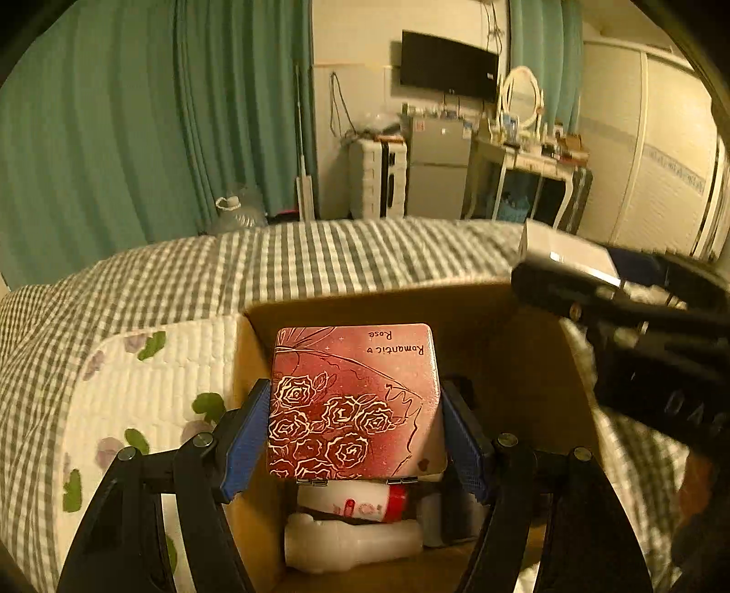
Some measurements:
Input: Between the white floral quilt located at x=150, y=388 and the surface at x=290, y=365, which is further from where the shot was taken? Tell me briefly.
Output: Probably the white floral quilt located at x=150, y=388.
Input: Between the surface at x=163, y=259 and the open cardboard box located at x=525, y=319, which is further from where the shot was taken? Tell me briefly.
Output: Probably the surface at x=163, y=259.
Input: Between the surface at x=343, y=404 and the surface at x=463, y=234, which is further from where the shot was taken? Tell me briefly.
Output: Probably the surface at x=463, y=234.
Input: Between the surface at x=176, y=104 and the surface at x=132, y=378, which is further from where the shot was taken? Tell me briefly.
Output: Probably the surface at x=176, y=104.
Input: I want to know how far the surface at x=316, y=119 is from the camera. Report lengths in mm. Answer in a sentence.
Output: I'd estimate 1533 mm.
Input: I'm wondering how far the surface at x=463, y=234 is from the open cardboard box located at x=525, y=319. Report lengths in mm. Tell me briefly.
Output: About 250 mm, straight-line.
